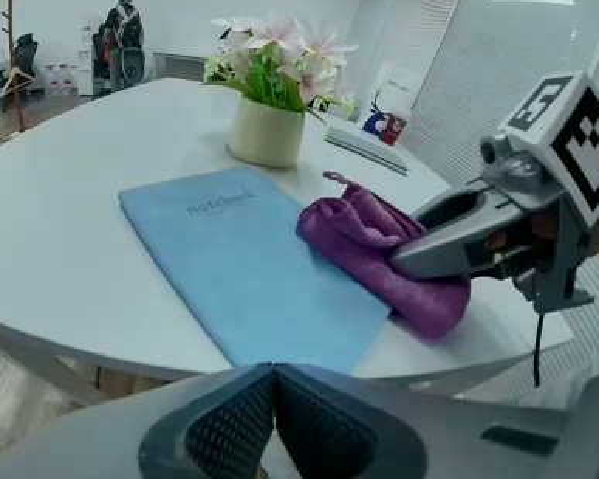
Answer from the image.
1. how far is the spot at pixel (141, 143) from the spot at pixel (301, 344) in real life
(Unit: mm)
about 314 mm
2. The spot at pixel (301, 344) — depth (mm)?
about 126 mm
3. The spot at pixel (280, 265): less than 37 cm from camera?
yes
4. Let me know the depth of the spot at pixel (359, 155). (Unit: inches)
about 20.5 in
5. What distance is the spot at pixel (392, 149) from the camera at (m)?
about 0.755 m
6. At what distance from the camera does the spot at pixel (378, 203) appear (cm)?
about 17.7 cm
